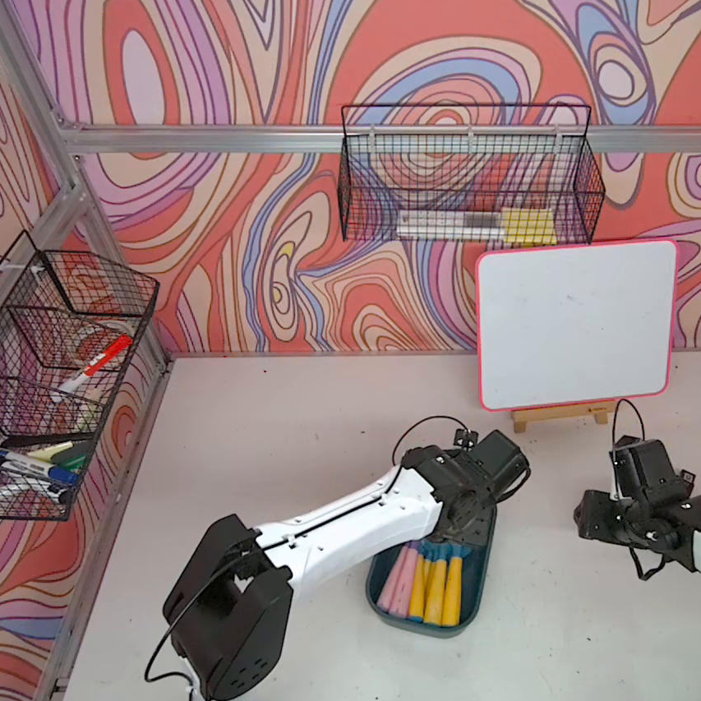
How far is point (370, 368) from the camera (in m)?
1.237
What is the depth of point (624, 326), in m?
1.050
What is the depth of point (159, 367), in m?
1.251
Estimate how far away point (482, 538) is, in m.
0.768
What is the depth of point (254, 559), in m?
0.506
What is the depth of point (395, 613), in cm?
82.3
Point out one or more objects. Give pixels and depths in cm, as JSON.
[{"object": "pink framed whiteboard", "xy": [576, 322], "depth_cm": 102.6}]
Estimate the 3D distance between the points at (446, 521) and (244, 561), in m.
0.197
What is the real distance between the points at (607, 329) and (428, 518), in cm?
61.9
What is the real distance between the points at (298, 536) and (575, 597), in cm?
55.9
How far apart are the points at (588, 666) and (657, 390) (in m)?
0.508
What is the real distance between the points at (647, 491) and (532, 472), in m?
0.132
